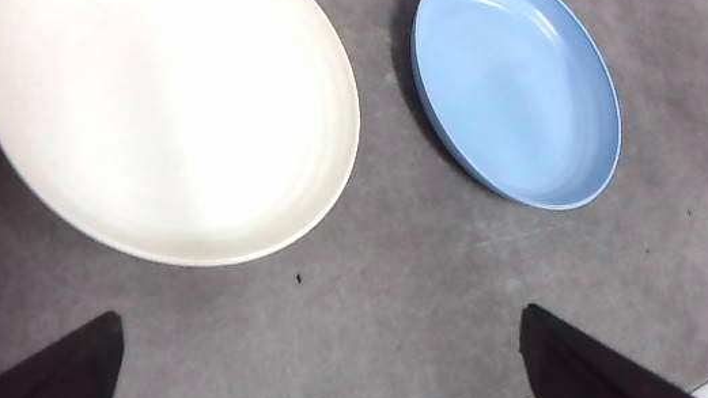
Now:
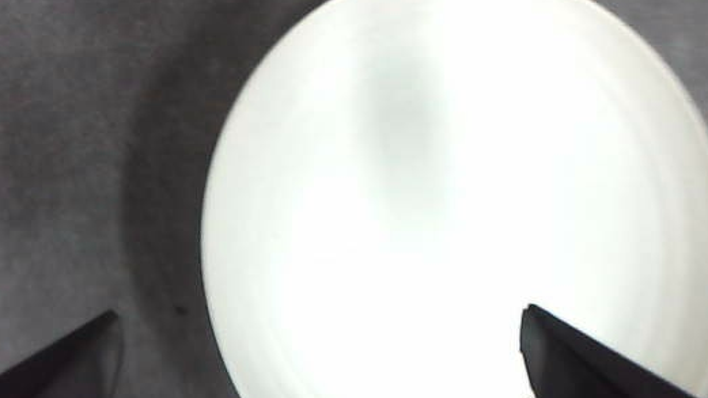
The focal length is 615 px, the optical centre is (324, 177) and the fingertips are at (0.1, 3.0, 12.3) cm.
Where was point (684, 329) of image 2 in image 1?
[332, 163]
